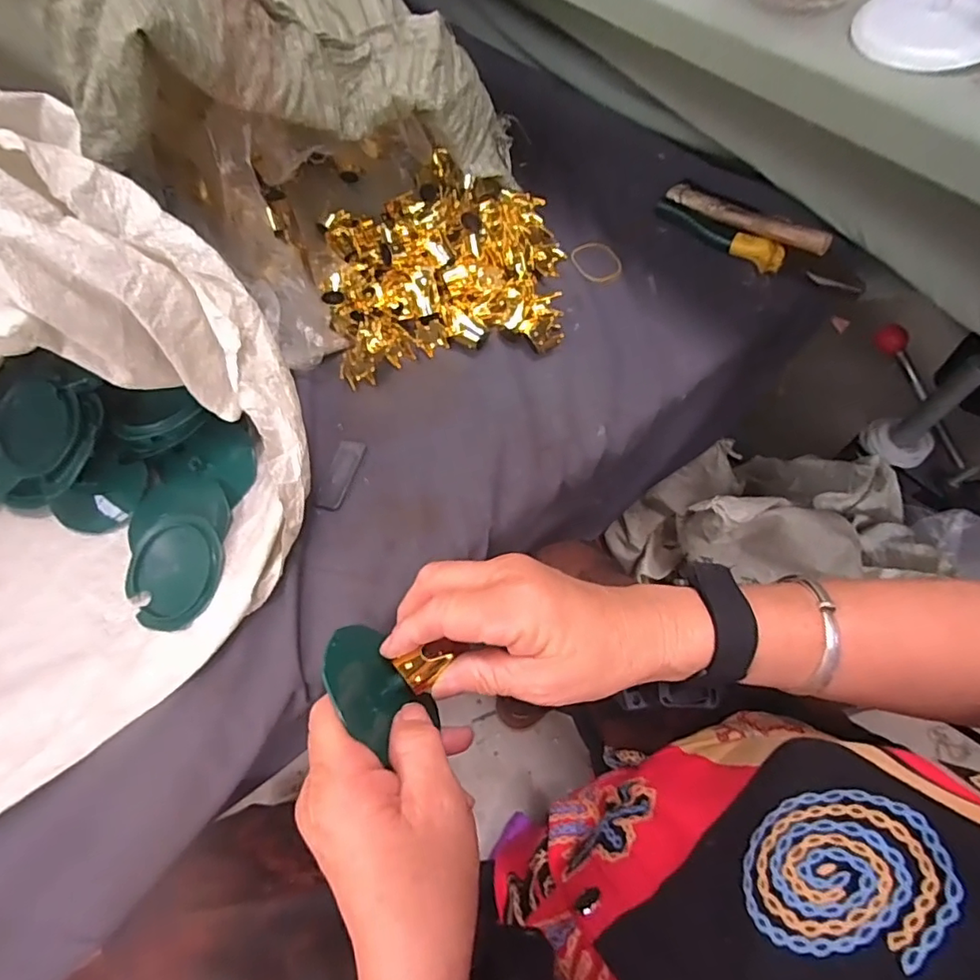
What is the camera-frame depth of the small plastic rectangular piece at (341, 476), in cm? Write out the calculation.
Edges: (357, 441), (325, 510)
Actual size across the line of sight ≈ 5.8 cm
Apparent size = √((357 − 325)² + (510 − 441)²) = 76 px
Focal length ≈ 560 px
Distance from the camera = focal length × actual size ÷ apparent size = 560 × 5.8 ÷ 76 = 42.7 cm
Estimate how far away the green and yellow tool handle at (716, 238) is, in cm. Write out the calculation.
Edges: (656, 211), (784, 262)
Actual size across the line of sight ≈ 12.6 cm
Apparent size = √((784 − 656)² + (262 − 211)²) = 138 px
Distance from the camera = focal length × actual size ÷ apparent size = 560 × 12.6 ÷ 138 = 51.1 cm
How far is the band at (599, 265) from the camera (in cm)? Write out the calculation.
Edges: (570, 261), (621, 262)
Actual size across the line of sight ≈ 4.6 cm
Apparent size = √((621 − 570)² + (262 − 261)²) = 51 px
Distance from the camera = focal length × actual size ÷ apparent size = 560 × 4.6 ÷ 51 = 50.5 cm
